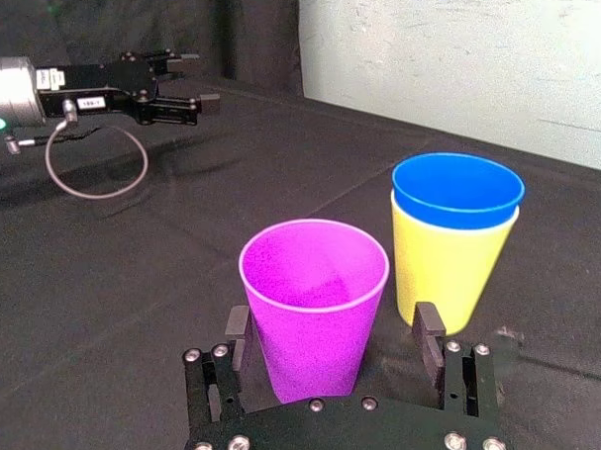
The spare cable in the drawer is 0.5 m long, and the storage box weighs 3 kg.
Which object, the blue cup near (456, 188) or the spot at pixel (21, 310), has more distance to the camera?
spot at pixel (21, 310)
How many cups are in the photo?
Three cups
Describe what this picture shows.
A gripper is around a bright pinkish-purple cup on a dark cloth, with a blue cup nested in a yellow one beside it and another robot gripper in the background.
Depth estimate for the spot at pixel (440, 295), please. [cm]
20.8
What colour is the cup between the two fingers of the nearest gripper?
The cup is a bright pinkish purple.
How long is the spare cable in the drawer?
The spare cable is 0.5 m long.
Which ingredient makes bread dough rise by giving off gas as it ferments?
Yeast
